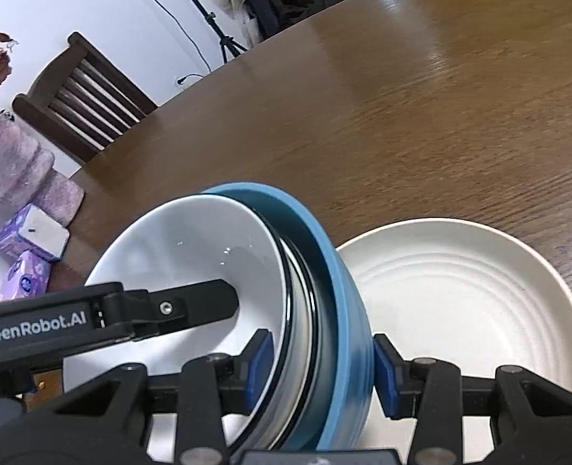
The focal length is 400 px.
From the viewpoint of this photo, the spot at <490, 117> is 0.316 m away.
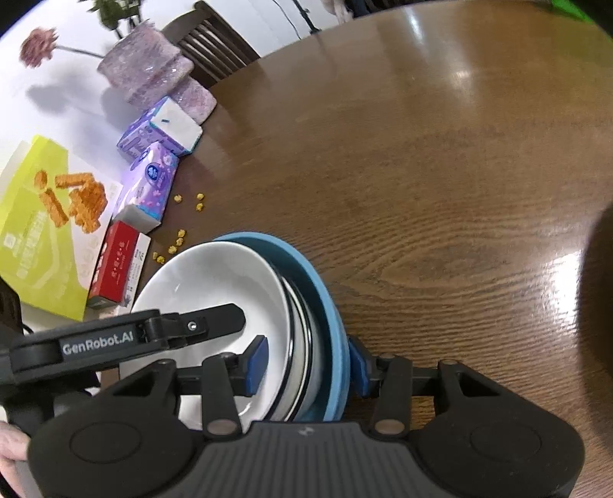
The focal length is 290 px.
From the viewpoint of this photo, the spot at <340, 122> is 0.275 m away.
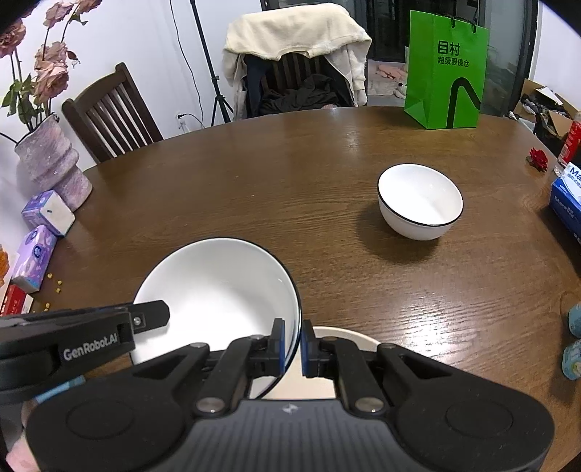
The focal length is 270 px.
From the viewpoint of this photo, the spot at <344, 305> is 0.299 m away.
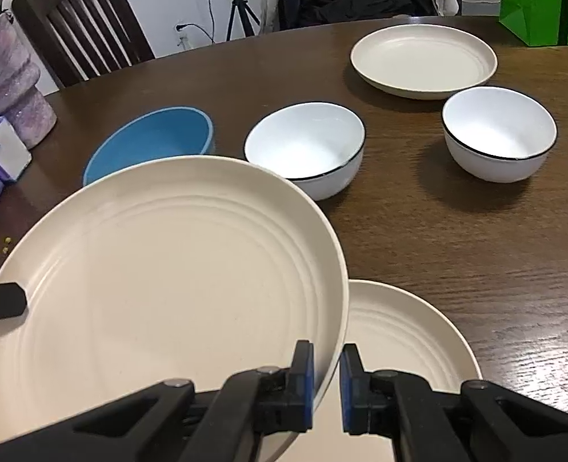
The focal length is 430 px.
From the viewpoint of this photo, the spot at <215, 230> is 0.205 m away.
